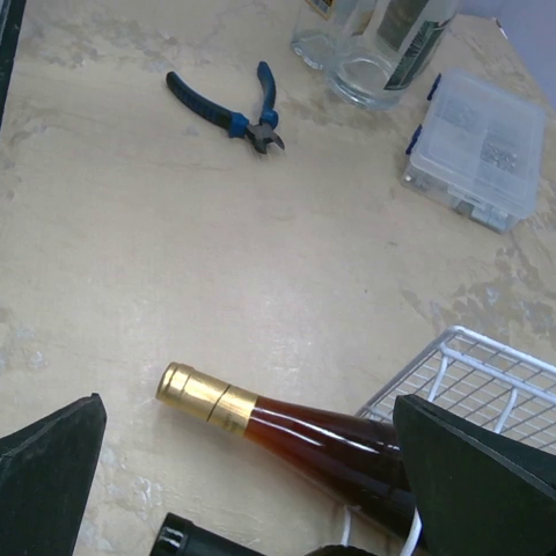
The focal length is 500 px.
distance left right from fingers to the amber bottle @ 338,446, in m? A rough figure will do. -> Right by 0.05 m
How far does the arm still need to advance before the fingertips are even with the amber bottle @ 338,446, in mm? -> 78 mm
